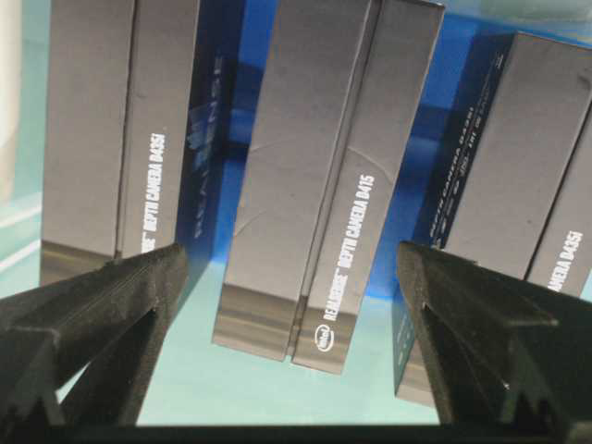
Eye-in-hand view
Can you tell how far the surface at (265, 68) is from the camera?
20.8 cm
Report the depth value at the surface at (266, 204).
22.3 cm
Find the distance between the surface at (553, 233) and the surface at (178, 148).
13.8 cm
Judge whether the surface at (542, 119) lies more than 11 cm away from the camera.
yes
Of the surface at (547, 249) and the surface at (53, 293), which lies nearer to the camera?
the surface at (53, 293)
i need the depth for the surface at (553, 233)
21.1 cm
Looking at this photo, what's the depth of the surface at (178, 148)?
22.4 cm
